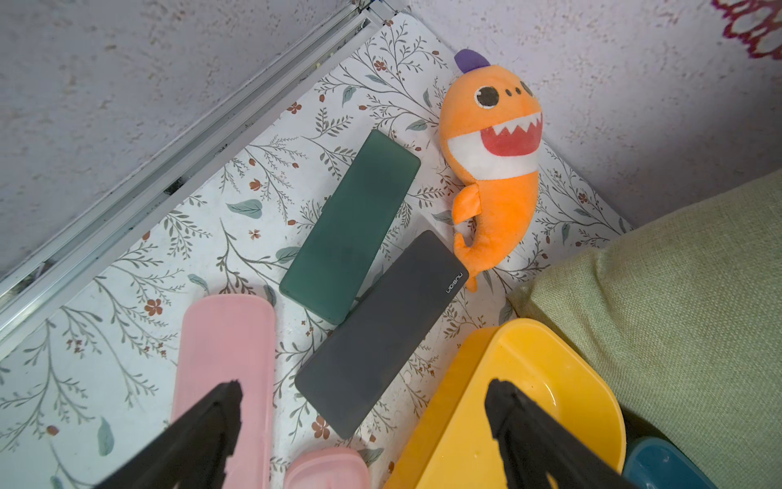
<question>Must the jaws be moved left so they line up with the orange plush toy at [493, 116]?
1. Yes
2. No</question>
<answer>2. No</answer>
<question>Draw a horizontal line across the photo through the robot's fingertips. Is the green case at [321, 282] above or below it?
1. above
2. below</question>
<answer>1. above</answer>
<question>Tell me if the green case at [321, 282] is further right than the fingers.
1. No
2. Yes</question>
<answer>1. No</answer>
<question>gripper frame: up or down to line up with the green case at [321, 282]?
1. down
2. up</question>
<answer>1. down</answer>
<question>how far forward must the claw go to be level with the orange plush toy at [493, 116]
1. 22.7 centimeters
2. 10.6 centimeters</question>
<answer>1. 22.7 centimeters</answer>
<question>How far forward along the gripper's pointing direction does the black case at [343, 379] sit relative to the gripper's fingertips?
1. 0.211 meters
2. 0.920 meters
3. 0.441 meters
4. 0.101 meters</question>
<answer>4. 0.101 meters</answer>
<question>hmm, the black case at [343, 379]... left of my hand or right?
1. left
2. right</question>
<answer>1. left</answer>
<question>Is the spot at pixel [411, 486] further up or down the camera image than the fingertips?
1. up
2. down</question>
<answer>2. down</answer>
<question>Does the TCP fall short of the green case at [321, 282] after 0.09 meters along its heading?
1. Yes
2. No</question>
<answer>1. Yes</answer>
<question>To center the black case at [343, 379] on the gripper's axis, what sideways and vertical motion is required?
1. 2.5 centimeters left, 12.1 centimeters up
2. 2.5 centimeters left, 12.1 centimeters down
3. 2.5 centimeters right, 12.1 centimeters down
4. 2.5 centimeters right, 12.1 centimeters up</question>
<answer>2. 2.5 centimeters left, 12.1 centimeters down</answer>
